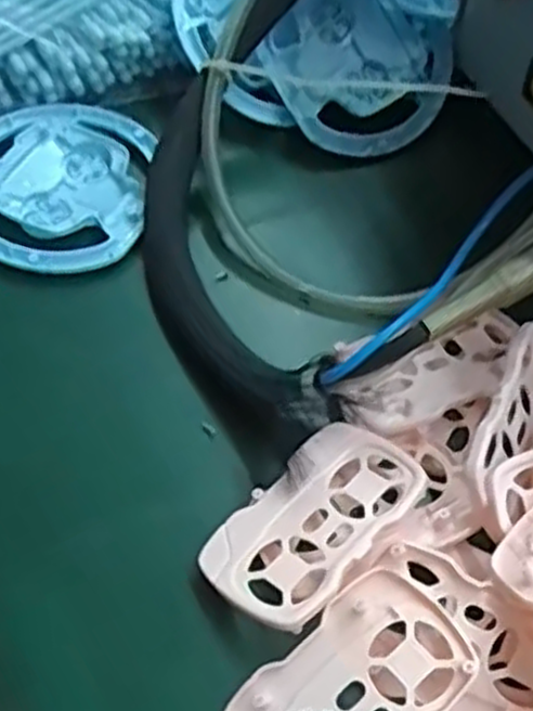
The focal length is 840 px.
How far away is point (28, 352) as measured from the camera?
1.346 ft

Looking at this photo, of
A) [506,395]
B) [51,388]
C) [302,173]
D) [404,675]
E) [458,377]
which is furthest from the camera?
[302,173]

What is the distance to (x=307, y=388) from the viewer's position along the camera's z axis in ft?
1.106

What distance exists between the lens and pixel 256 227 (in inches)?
17.46

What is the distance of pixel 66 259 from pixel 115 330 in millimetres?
41

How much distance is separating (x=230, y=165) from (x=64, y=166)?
8.9 cm

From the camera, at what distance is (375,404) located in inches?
13.76

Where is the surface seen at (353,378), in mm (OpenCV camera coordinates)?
(34, 10, 334)

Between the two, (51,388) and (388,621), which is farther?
(51,388)

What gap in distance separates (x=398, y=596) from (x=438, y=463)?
0.251ft

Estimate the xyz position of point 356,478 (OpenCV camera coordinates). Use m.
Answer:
(0.036, 0.049, 0.329)

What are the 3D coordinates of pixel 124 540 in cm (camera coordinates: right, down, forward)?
(-6.1, 7.9, 35.5)

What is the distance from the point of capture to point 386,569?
296 millimetres

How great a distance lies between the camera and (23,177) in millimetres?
439

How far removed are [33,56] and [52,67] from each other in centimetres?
1.1

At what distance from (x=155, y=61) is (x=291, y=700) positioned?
1.150 ft

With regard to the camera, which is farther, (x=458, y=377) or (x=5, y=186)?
(x=5, y=186)

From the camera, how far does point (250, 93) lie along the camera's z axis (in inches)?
18.30

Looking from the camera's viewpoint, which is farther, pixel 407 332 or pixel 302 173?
pixel 302 173

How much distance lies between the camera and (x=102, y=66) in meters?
0.477

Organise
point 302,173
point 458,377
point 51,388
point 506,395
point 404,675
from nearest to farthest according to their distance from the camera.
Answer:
point 404,675 < point 506,395 < point 458,377 < point 51,388 < point 302,173

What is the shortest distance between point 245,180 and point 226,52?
0.064m

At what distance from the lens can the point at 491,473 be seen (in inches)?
12.24
